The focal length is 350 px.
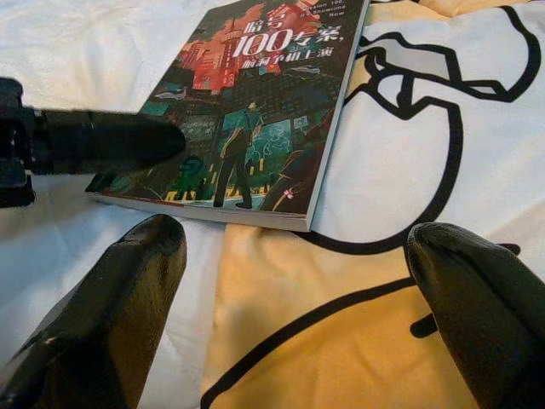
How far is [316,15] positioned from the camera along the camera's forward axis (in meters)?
0.233

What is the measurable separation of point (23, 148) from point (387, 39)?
20.9cm

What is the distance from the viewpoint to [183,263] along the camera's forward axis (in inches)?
4.09

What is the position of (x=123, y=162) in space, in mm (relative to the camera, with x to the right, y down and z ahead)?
(-76, -20, 176)

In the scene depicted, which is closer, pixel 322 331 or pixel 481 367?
pixel 481 367

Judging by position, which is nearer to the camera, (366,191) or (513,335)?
(513,335)

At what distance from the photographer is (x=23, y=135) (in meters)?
0.148

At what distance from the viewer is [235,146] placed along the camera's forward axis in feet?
0.606

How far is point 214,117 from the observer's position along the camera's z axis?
0.205 meters

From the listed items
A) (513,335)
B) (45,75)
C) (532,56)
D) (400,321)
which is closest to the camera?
(513,335)

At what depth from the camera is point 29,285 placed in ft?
0.631

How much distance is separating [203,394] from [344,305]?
0.070 meters

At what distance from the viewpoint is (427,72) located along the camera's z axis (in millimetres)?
193

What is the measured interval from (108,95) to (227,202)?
0.154 m

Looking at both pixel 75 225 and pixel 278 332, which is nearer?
pixel 278 332

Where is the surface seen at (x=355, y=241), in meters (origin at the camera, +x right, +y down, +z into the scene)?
(0.037, 0.018, 0.154)

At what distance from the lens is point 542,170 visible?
14.9 cm

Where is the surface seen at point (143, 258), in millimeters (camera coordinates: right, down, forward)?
(-27, 12, 72)

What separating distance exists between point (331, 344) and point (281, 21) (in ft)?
0.704

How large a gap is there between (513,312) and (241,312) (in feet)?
0.371

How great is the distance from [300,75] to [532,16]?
0.454ft

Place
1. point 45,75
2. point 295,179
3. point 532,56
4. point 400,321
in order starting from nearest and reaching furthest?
point 400,321 → point 295,179 → point 532,56 → point 45,75

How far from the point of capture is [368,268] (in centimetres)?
14.7
